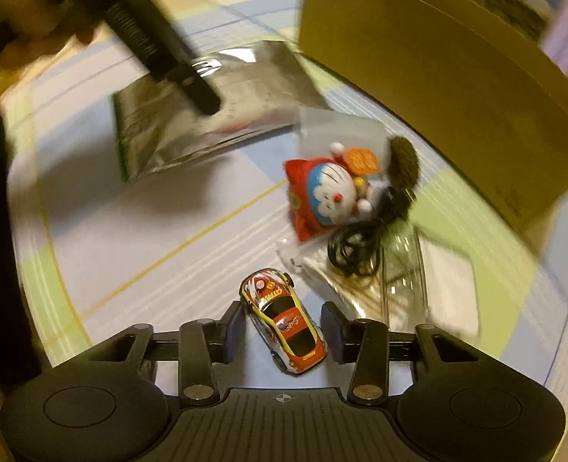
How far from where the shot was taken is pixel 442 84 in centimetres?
20.0

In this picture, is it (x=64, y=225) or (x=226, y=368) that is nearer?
(x=226, y=368)

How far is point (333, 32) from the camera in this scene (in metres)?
0.252

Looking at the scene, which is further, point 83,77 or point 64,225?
point 83,77

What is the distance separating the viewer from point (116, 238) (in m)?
0.179

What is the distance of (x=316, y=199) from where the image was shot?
6.50 inches

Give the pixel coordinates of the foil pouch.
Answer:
(217, 118)

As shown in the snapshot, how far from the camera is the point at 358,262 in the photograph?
0.164m

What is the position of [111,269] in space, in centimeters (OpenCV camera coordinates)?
(-11.7, 2.5, 16.9)

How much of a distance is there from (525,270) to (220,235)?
10.89 inches

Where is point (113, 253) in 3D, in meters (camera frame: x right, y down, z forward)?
(-0.118, 0.014, 0.174)

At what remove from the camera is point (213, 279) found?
174 mm

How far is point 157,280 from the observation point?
17.0cm

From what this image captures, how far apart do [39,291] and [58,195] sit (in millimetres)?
84

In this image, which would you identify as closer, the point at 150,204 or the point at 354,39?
the point at 150,204

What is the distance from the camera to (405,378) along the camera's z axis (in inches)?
6.03

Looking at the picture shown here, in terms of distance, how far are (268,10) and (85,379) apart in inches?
20.48

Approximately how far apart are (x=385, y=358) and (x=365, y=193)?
13.3 cm
